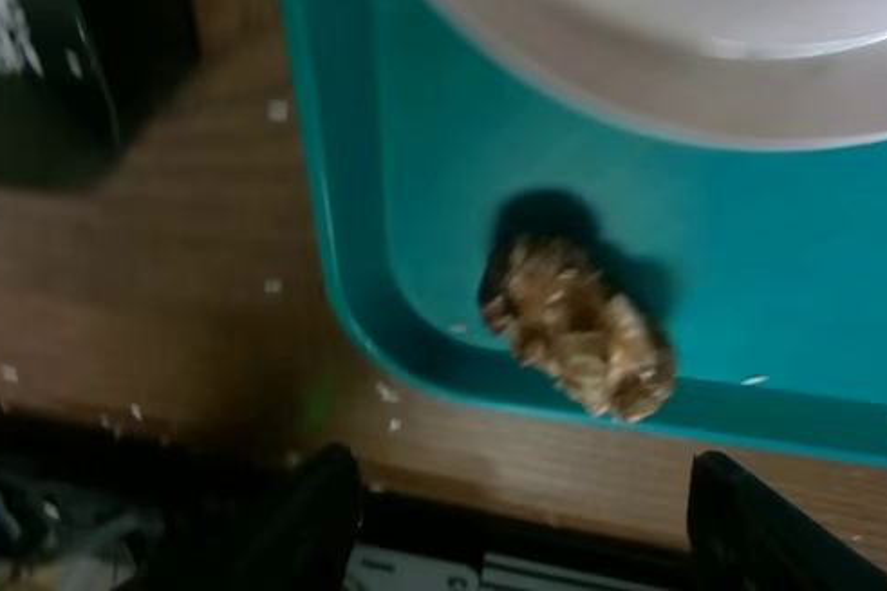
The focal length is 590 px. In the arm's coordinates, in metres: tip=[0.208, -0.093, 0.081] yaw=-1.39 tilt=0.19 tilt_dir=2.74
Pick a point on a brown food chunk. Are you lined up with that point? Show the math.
Brown food chunk: pixel (578, 331)
Where the gripper would land: (557, 211)
Gap right in the image: about 0.008 m
Gap up in the image: about -0.028 m
Image right, in the arm's axes = (cos(yaw), sin(yaw)) = (cos(-1.39), sin(-1.39)) = (0.180, -0.984)
Image up, in the arm's axes = (-sin(yaw), cos(yaw)) = (0.984, 0.180)
Move = gap right * image right + gap up * image up = 0.008 * (0.180, -0.984) + (-0.028) * (0.984, 0.180) = (-0.026, -0.013) m
Goal = tip + move = (0.208, -0.093) + (-0.026, -0.013) = (0.182, -0.106) m
Length of the move = sqrt((-0.026)^2 + (-0.013)^2) = 0.029 m
Lined up (within 0.02 m)? 0.029 >= 0.02, so no
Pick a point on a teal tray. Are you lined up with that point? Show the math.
Teal tray: pixel (855, 272)
Where the gripper would land: (557, 211)
Gap right in the image: about 0.085 m
Gap up in the image: about -0.013 m
Image right, in the arm's axes = (cos(yaw), sin(yaw)) = (cos(-1.39), sin(-1.39)) = (0.180, -0.984)
Image up, in the arm's axes = (-sin(yaw), cos(yaw)) = (0.984, 0.180)
Move = gap right * image right + gap up * image up = 0.085 * (0.180, -0.984) + (-0.013) * (0.984, 0.180) = (0.003, -0.086) m
Goal = tip + move = (0.208, -0.093) + (0.003, -0.086) = (0.211, -0.179) m
Length of the move = sqrt(0.003^2 + (-0.086)^2) = 0.086 m
Lined up (within 0.02 m)? 0.086 >= 0.02, so no
